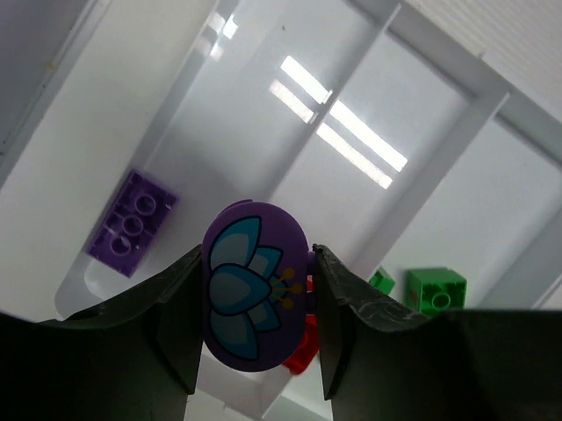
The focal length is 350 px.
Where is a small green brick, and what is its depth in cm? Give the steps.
Position in the image: (381, 280)
Edges: (374, 274), (392, 288)
Apparent size = sqrt((392 - 374)^2 + (288 - 274)^2) = 23 px
Real size: about 1.5 cm
Distance = focal length * real size / apparent size = 350 * 1.5 / 23 = 22.8 cm
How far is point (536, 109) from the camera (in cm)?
19.5
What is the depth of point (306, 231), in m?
0.241
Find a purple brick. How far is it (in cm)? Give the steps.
Position in the image: (141, 206)
Edges: (109, 210), (154, 237)
Apparent size = sqrt((154 - 109)^2 + (237 - 210)^2) = 52 px
Real size: about 3.1 cm
Distance = focal length * real size / apparent size = 350 * 3.1 / 52 = 20.9 cm
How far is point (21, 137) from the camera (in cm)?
22.6
